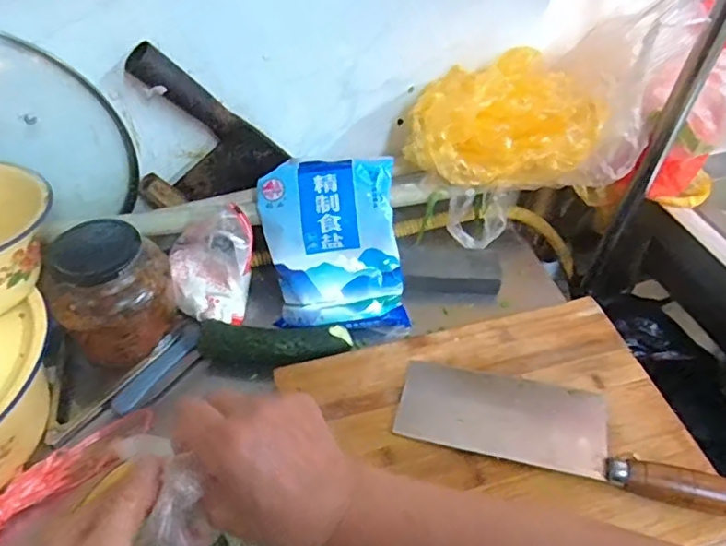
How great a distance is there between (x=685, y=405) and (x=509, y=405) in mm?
328

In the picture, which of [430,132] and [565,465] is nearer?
[565,465]

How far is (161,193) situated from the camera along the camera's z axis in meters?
0.629

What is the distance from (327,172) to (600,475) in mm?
383

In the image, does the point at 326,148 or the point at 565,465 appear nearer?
the point at 565,465

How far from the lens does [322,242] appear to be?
611mm

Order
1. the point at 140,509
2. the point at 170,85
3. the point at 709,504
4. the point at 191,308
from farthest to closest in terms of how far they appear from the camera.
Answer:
1. the point at 191,308
2. the point at 170,85
3. the point at 709,504
4. the point at 140,509

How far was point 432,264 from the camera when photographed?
2.199 ft

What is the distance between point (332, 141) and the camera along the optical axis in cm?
66.5

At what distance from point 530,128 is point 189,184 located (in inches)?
15.04

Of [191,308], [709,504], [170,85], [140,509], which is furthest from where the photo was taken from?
[191,308]

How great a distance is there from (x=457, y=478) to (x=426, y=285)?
232 mm

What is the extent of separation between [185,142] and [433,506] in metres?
0.480

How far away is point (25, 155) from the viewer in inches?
23.53

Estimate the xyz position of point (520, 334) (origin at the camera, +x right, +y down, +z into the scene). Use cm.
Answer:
(16.7, 6.5, 60.9)

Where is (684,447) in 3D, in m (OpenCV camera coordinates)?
(0.288, 0.157, 0.515)

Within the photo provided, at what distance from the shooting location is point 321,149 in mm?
667

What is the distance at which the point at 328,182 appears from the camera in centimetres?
60.0

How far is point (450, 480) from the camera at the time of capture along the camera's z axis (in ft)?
1.627

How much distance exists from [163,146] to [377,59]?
0.251 m

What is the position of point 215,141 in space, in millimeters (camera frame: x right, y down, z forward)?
(-164, -146, 638)

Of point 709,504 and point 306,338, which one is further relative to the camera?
point 306,338

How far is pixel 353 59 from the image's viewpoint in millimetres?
617
